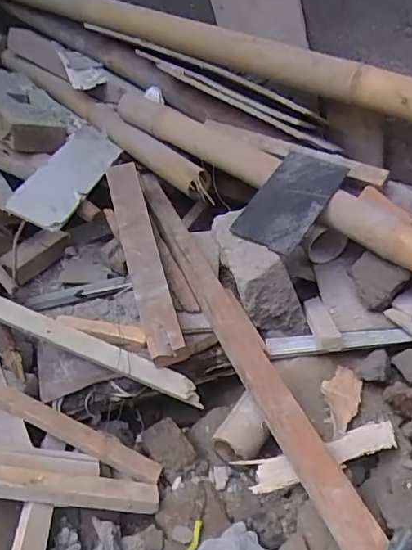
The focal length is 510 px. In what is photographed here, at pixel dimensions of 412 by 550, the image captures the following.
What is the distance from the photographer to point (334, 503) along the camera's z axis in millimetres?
531

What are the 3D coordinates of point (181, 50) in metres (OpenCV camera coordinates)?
(-0.048, -0.453, 1.041)

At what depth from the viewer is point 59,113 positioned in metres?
1.194

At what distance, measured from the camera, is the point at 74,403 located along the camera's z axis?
757 mm

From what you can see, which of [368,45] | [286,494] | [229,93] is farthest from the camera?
[229,93]

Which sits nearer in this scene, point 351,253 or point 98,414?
point 98,414

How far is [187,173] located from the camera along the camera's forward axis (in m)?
0.982

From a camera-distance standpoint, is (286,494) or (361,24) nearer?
(286,494)

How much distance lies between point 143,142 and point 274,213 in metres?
0.431

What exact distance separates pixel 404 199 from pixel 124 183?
49.4cm

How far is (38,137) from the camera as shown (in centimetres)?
108.4

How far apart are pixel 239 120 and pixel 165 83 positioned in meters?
0.235

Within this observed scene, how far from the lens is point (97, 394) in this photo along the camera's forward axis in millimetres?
763

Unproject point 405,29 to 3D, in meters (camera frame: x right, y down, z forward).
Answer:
(0.321, -0.395, 0.817)

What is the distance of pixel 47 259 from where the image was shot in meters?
1.046

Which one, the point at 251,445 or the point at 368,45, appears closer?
the point at 251,445

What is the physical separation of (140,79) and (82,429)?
841 millimetres

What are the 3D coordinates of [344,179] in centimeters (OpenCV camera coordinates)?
(22.4, -15.4, 82.5)

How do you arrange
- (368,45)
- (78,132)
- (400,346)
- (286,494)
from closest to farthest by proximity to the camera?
(286,494), (400,346), (368,45), (78,132)

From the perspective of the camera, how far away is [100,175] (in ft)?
3.339

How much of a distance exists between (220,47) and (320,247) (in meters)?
0.431

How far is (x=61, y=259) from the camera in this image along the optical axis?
1.058 m

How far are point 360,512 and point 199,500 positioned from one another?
23.4cm
